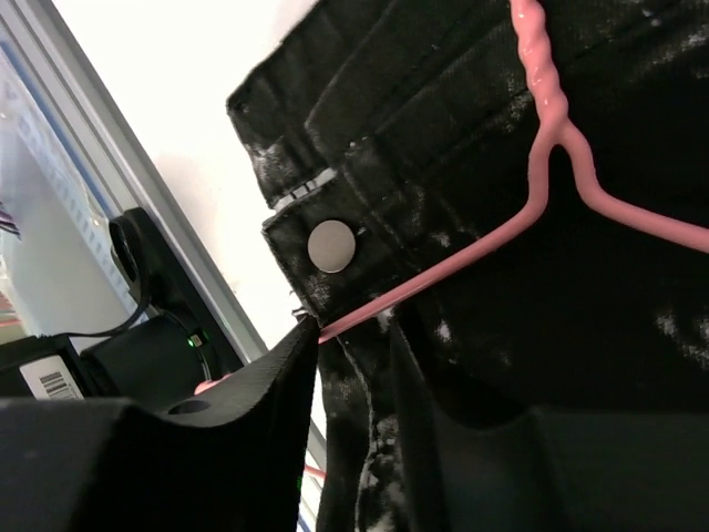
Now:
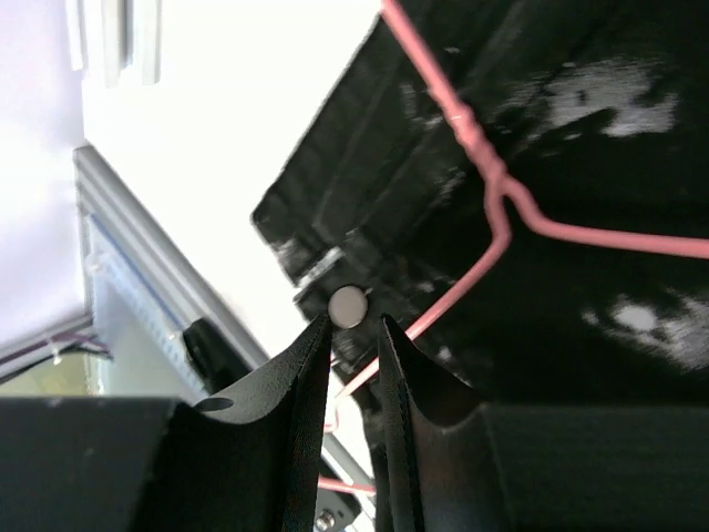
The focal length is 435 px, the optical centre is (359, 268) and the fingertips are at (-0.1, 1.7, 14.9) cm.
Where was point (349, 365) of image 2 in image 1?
[321, 317]
